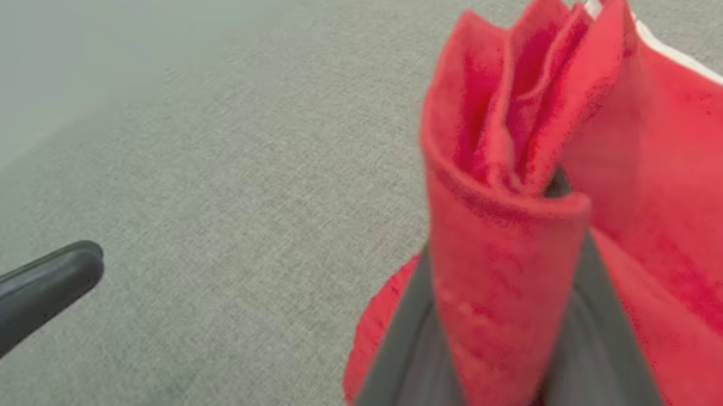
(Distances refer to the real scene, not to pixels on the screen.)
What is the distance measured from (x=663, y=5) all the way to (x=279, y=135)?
232 mm

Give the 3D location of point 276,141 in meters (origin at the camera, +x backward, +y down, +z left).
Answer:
(-0.347, -0.035, 0.047)

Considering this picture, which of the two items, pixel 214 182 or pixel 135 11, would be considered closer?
pixel 214 182

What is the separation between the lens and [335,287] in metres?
0.250

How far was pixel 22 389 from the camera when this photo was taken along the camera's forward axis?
0.938ft

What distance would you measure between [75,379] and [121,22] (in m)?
0.720

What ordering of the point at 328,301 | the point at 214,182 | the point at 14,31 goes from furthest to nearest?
the point at 14,31
the point at 214,182
the point at 328,301

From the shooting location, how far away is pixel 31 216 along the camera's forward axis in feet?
1.306

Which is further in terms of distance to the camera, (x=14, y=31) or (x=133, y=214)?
(x=14, y=31)

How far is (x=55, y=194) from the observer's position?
407 mm

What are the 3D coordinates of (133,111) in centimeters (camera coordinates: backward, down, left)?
(-45.5, -6.7, 16.0)

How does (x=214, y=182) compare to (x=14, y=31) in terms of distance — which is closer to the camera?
(x=214, y=182)

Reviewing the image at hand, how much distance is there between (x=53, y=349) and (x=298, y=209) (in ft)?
0.383

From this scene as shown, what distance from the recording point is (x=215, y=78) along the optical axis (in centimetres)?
44.5

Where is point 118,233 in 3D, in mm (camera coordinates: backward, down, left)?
(-342, 14, 123)

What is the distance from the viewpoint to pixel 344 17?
1.449 ft

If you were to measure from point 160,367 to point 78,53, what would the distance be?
2.344 ft

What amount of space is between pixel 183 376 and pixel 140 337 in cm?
3.7

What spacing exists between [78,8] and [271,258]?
2.326ft

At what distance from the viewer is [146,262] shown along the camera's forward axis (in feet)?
1.027

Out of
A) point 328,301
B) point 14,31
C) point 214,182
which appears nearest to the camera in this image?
point 328,301

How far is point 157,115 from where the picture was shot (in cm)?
43.2

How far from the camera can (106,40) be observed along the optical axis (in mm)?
873
